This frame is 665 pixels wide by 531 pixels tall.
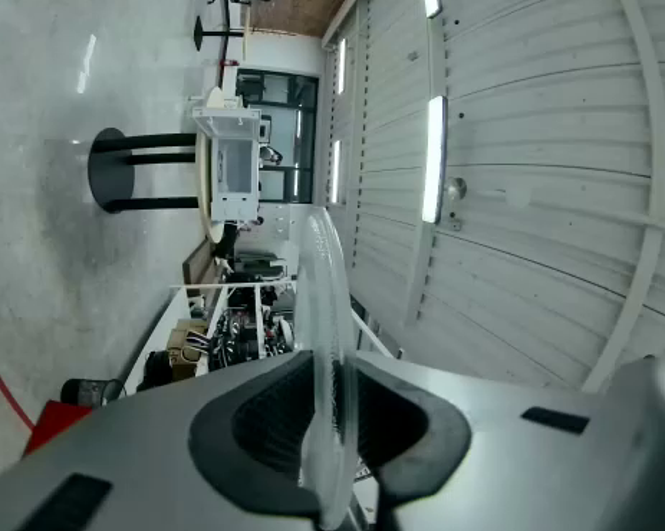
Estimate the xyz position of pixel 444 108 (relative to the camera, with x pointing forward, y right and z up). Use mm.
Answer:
(1632, 1080, 1463)

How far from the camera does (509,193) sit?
155.0 centimetres

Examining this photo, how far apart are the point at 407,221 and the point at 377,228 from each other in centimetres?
74.2

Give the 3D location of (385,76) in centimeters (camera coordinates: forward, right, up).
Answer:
(278.3, 91.6, 307.7)

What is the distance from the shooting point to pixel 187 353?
52.21 inches

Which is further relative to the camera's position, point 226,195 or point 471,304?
point 471,304

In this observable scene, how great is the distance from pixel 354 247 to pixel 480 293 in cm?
271.1

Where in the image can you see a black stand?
(105, 167)

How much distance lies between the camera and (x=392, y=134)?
2900 mm

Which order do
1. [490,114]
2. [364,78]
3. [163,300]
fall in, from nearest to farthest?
[490,114] < [163,300] < [364,78]

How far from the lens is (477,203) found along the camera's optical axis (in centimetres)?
186.8

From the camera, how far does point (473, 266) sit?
1.996 meters

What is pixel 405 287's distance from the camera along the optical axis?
2986mm

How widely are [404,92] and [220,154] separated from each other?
292.7cm

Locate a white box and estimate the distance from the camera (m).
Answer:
(231,161), 1.017 m

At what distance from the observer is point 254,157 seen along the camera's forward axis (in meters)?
1.060

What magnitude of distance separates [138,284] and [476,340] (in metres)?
3.356

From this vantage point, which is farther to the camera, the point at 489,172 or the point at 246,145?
the point at 489,172

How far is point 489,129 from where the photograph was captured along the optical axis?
1.588m
